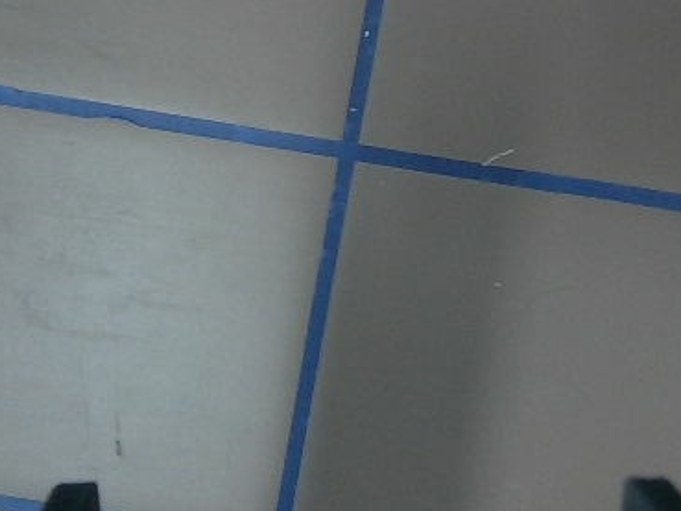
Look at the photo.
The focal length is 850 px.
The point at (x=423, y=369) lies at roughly 510 millimeters from the camera.
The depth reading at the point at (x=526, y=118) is 487 millimeters.
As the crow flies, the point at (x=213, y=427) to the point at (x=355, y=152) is 182 millimeters.
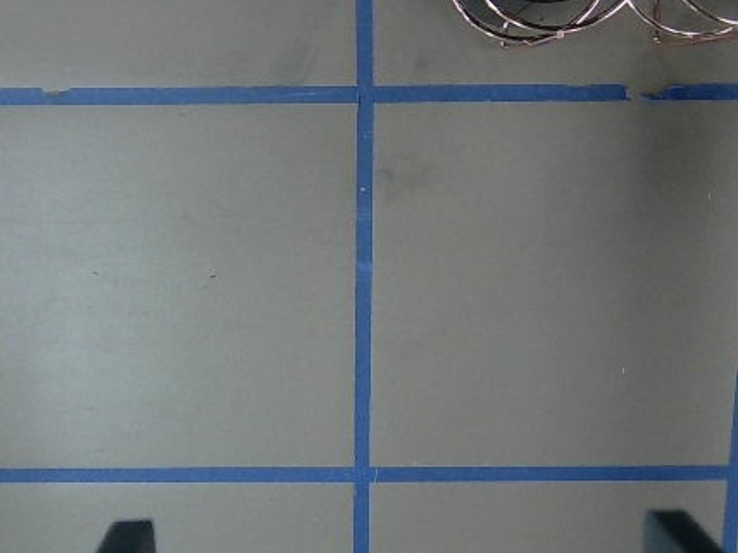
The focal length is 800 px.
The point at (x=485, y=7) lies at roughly 451 millimeters from the camera.
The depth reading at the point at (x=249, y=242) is 482 millimeters.
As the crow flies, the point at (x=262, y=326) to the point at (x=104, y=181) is 130 millimeters.
